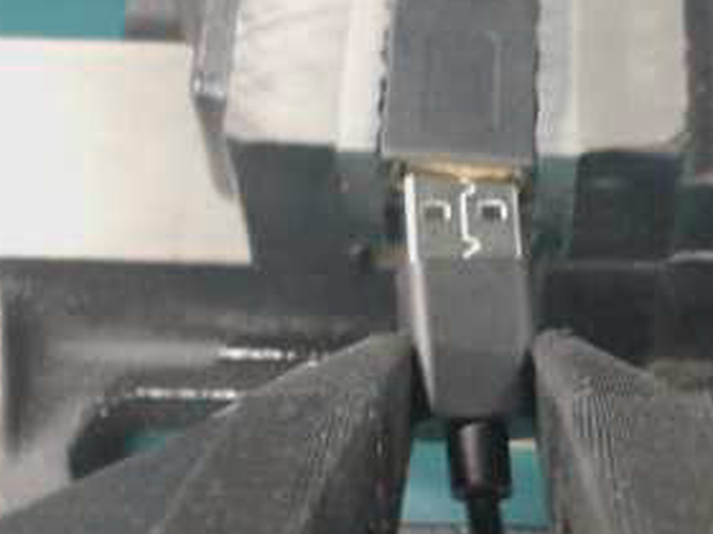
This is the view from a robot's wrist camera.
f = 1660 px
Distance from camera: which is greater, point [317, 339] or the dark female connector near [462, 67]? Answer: point [317, 339]
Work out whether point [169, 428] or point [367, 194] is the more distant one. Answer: point [169, 428]
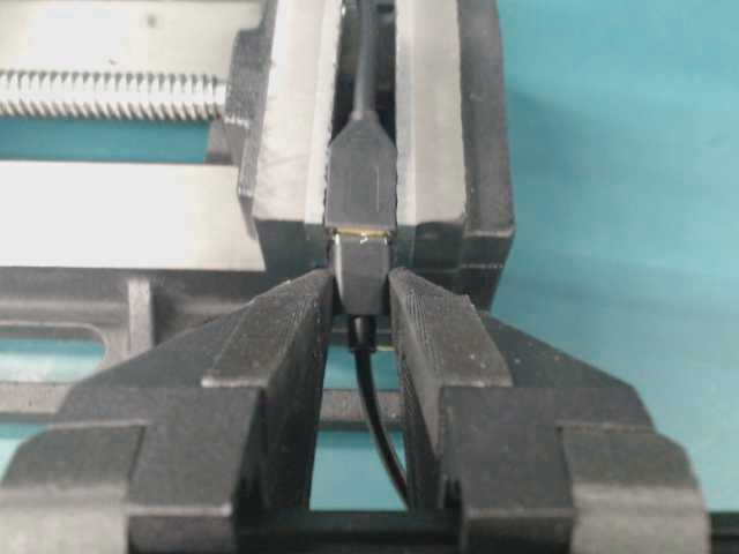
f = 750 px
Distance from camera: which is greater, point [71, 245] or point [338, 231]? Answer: point [71, 245]
